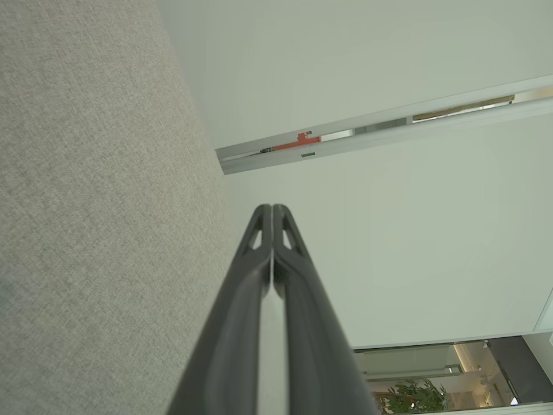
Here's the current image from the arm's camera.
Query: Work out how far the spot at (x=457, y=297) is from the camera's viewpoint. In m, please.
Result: 1.009 m from the camera.
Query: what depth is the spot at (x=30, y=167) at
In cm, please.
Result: 13.9 cm, roughly.
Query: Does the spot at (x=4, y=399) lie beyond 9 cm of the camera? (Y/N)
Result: Y
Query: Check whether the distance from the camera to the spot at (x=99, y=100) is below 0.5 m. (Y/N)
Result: Y
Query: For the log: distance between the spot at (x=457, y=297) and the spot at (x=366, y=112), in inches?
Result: Roughly 30.2 in.
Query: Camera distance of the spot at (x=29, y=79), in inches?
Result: 5.6 in.
